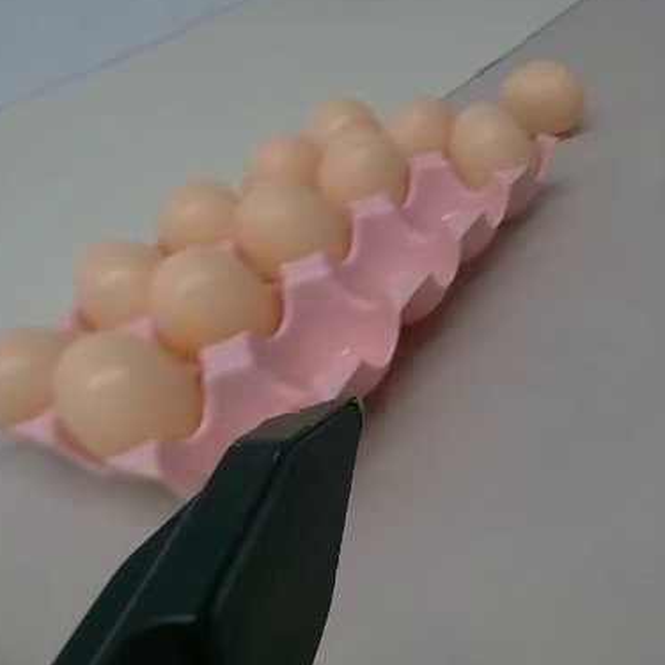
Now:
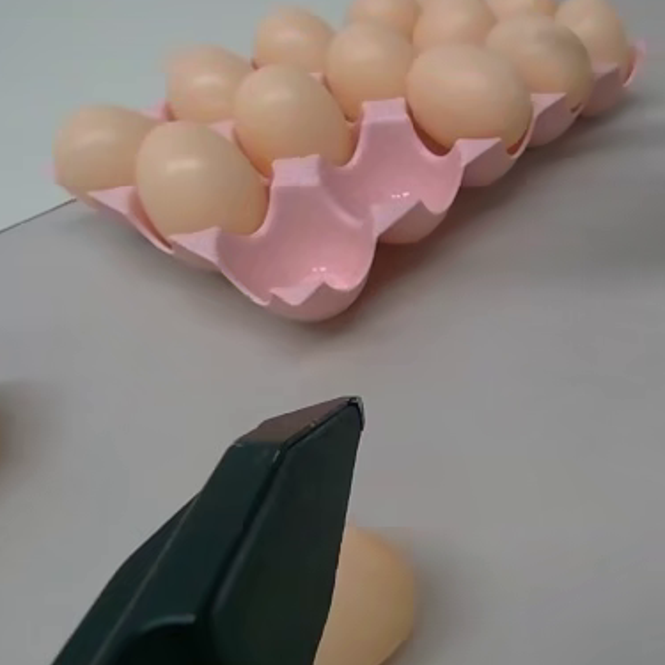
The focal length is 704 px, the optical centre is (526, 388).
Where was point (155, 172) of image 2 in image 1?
[77, 392]
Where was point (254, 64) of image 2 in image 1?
[162, 248]
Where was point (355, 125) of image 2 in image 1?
[278, 288]
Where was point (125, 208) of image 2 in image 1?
[50, 437]
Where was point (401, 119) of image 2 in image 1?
[324, 273]
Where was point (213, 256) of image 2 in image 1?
[156, 470]
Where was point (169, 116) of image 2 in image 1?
[82, 324]
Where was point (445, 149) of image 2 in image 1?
[377, 294]
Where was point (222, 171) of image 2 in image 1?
[149, 375]
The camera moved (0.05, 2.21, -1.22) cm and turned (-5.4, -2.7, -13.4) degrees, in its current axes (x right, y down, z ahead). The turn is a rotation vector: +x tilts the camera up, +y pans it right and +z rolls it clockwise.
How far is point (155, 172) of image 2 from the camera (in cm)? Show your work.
Match in image 1: (77, 392)
Lens distortion: too large to triangulate
Estimated depth ≈ 22.6 cm
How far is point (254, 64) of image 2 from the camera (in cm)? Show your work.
Match in image 1: (162, 248)
Lens distortion: small
Corrected for the turn = (162, 248) rotated by (5.4, 2.7, 13.4) degrees = (243, 104)
Parallax in y = 104 − 64 = 40 px
Pixels from centre = 104 − 388 = -284 px
Depth = (focal length × move down − pixels from centre × move ahead) ÷ parallax = (704 × 2.21 − (-284) × (-1.22)) ÷ 40 = (1555.84 − 346.48) ÷ 40 = 1209.36 ÷ 40 = 30.2 cm
